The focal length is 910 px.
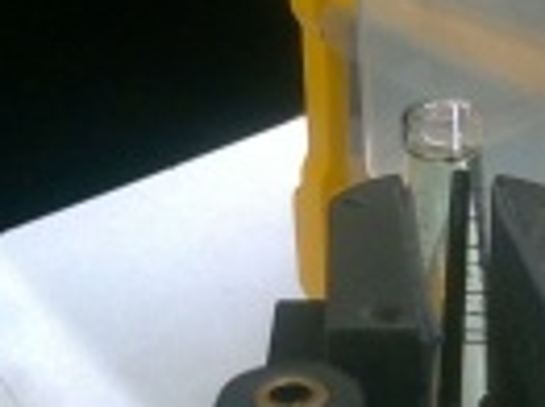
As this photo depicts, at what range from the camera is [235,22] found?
1257 mm

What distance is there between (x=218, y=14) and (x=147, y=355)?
825mm

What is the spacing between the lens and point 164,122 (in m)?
1.264

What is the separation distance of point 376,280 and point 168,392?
1.287 ft

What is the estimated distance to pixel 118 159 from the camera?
1.250m

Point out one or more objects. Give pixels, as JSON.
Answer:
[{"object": "small clear tube", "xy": [443, 184]}]

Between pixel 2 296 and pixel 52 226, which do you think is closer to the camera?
pixel 2 296

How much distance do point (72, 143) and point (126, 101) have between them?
3.48 inches

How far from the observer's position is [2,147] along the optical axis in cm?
115.6

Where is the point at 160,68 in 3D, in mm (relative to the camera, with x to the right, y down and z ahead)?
(-146, -180, 1227)

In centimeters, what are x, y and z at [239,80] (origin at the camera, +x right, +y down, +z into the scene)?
(-4.4, -17.5, 130.0)

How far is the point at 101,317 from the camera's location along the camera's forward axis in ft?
1.677

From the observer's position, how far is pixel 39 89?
115.1 centimetres

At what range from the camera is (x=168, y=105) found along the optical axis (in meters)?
1.256

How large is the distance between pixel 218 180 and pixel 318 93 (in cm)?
25.8

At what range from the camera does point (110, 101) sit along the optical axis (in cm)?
120.7
